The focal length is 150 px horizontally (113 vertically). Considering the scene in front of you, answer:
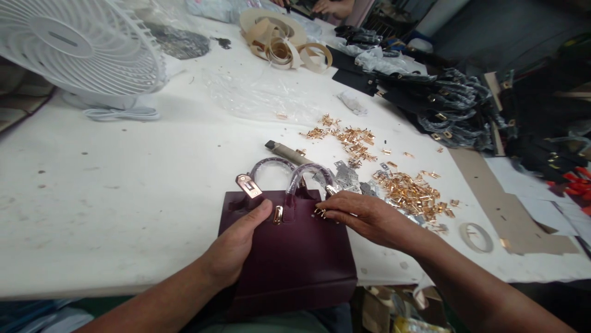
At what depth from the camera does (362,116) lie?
1.673ft

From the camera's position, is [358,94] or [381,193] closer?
[381,193]

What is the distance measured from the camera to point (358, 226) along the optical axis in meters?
0.21

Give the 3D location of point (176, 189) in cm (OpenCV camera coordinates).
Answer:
(-21.5, 5.1, 25.2)

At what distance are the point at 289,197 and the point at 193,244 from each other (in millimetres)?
166

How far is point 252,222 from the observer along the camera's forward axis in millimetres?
172

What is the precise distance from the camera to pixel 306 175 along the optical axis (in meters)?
0.33

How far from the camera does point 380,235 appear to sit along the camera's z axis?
0.19 meters

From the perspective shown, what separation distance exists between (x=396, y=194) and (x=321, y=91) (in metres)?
0.50

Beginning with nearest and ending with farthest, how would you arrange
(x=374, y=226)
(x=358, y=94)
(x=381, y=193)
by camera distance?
(x=374, y=226) → (x=381, y=193) → (x=358, y=94)

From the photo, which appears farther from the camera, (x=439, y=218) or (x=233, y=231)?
(x=439, y=218)

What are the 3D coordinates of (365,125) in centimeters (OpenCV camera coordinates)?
(21.6, -18.6, 49.2)

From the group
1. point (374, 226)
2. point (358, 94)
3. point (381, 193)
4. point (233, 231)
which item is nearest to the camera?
point (233, 231)

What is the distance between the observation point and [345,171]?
14.45 inches

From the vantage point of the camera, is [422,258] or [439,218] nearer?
[422,258]

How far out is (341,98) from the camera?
20.45 inches

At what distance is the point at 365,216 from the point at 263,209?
0.14 metres

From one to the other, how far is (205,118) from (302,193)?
315 mm

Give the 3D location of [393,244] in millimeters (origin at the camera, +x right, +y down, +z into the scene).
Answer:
(118, 131, 186)

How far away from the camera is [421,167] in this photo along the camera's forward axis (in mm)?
481

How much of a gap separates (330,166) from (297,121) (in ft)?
0.60

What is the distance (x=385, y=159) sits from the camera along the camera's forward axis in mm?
439

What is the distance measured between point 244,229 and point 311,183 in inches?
7.38
